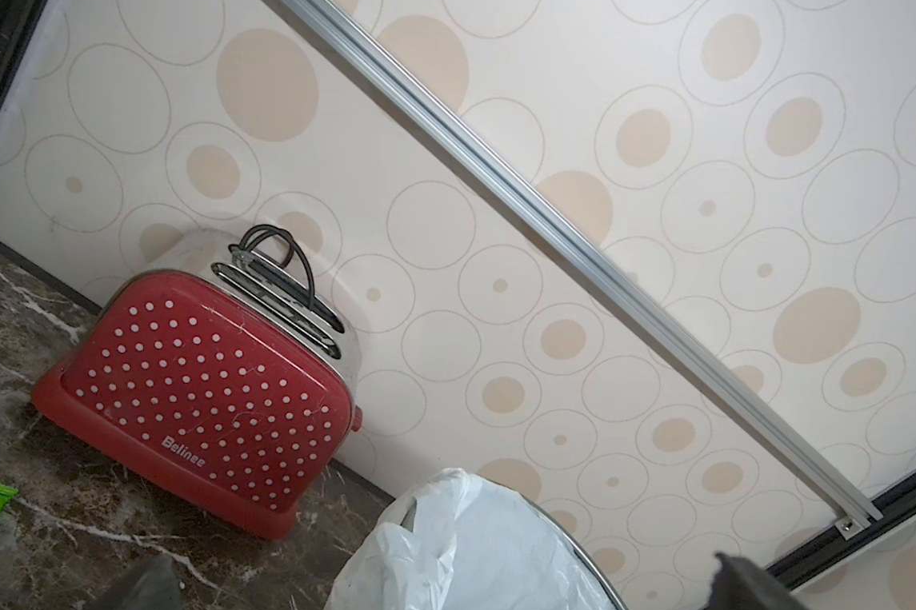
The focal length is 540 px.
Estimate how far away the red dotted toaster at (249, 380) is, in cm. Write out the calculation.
Actual span ≈ 24.1 cm
Opposite edges: (118, 292), (341, 441)
Span in the image = √((341 − 118)² + (441 − 292)²) = 268 px
Distance from the camera = focal length × actual span ÷ span in the image = 540 × 24.1 ÷ 268 = 48.6 cm
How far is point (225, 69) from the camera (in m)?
0.554
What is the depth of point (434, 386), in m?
0.729
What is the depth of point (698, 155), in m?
0.593
